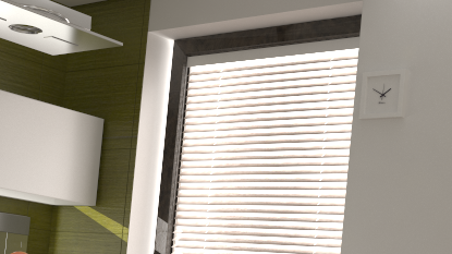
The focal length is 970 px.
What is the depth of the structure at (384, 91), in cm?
365.0
